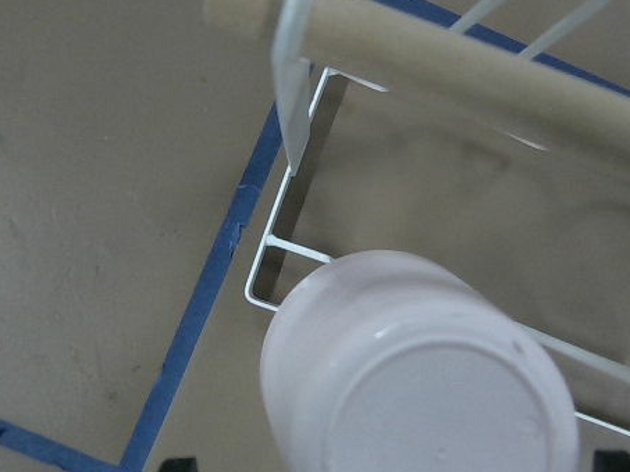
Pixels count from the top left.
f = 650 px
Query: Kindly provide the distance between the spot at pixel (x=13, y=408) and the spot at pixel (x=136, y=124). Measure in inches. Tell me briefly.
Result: approx 5.1 inches
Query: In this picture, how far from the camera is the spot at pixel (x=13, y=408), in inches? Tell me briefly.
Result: That's 10.9 inches.
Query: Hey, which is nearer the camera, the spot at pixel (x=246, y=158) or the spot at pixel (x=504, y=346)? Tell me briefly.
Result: Closer: the spot at pixel (x=504, y=346)
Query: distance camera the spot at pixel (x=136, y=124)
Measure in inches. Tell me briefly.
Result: That's 11.1 inches.
